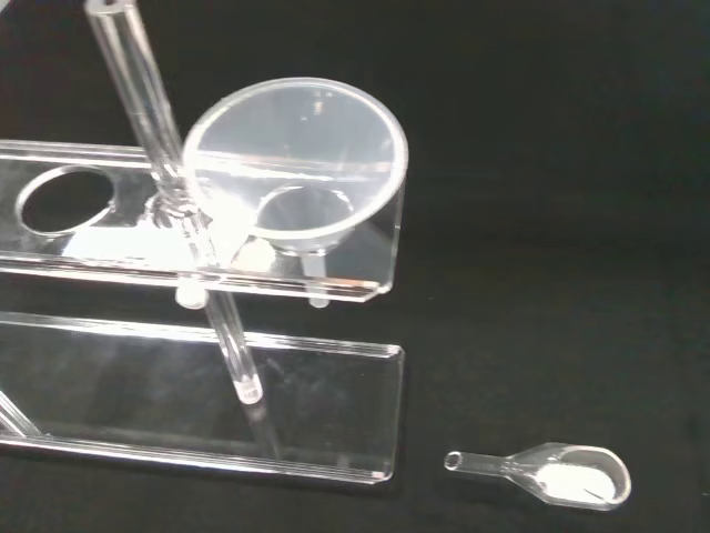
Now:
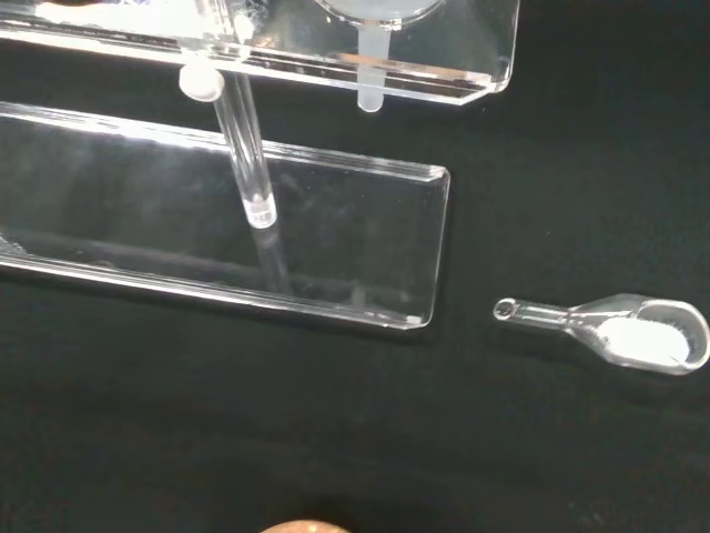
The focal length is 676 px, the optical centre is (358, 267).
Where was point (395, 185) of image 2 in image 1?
[360, 362]
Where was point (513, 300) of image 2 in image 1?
[458, 452]
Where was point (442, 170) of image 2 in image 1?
[397, 348]
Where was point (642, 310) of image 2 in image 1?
[566, 456]
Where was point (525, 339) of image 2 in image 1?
[474, 486]
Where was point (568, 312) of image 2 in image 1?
[506, 461]
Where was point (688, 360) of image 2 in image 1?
[614, 497]
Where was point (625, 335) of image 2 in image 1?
[558, 479]
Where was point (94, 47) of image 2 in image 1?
[117, 279]
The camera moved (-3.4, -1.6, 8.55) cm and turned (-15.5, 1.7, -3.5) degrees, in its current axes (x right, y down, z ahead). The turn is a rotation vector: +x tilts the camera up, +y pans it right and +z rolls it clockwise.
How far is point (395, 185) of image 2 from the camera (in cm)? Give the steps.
Match in image 1: (360, 362)
Lens distortion: small
Without the rotation = (360, 362) rotated by (15.5, -1.7, 3.5) degrees = (340, 177)
Parallax in x = 340 - 395 = -55 px
Pixels from centre = 340 - 358 = -18 px
Depth = (focal length * move right - pixels from centre * move ahead) / parallax = (676 * (-3.4) - (-18) * 8.55) / (-55) = (-2298.4 - (-153.9)) / (-55) = -2144.5 / (-55) = 39.0 cm
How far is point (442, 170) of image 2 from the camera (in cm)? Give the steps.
Match in image 1: (397, 348)
Lens distortion: small
Without the rotation = (397, 348) rotated by (15.5, -1.7, 3.5) degrees = (378, 166)
Parallax in x = 378 - 442 = -64 px
Pixels from centre = 378 - 358 = 20 px
Depth = (focal length * move right - pixels from centre * move ahead) / parallax = (676 * (-3.4) - 20 * 8.55) / (-64) = (-2298.4 - 171) / (-64) = -2469.4 / (-64) = 38.6 cm
